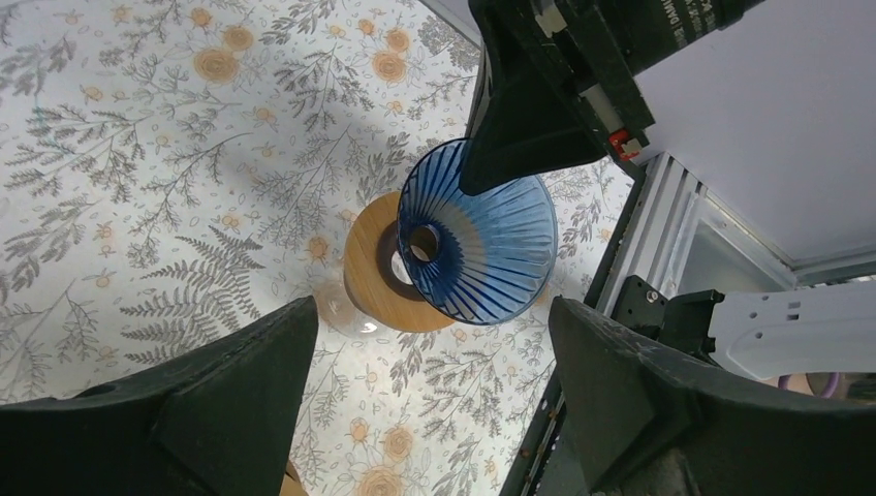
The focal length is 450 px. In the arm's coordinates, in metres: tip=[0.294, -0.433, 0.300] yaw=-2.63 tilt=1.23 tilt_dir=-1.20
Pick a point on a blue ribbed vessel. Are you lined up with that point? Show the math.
Blue ribbed vessel: pixel (475, 240)
Spot straight below the gripper: (318, 368)
Offset right in the image ≈ 0.059 m
Offset up in the image ≈ 0.063 m
Image right, in the arm's axes = (cos(yaw), sin(yaw)) = (cos(-2.63), sin(-2.63)) = (-0.872, -0.490)
Image up, in the arm's axes = (-sin(yaw), cos(yaw)) = (0.490, -0.872)
Move = offset right × image right + offset up × image up = 0.059 × (-0.872, -0.490) + 0.063 × (0.490, -0.872) = (-0.021, -0.084) m
Goal = tip + move = (0.294, -0.433) + (-0.021, -0.084) = (0.273, -0.517) m
Length of the move = √((-0.021)² + (-0.084)²) = 0.087 m
Lined up (within 0.02 m)? 0.087 ≥ 0.02, so no
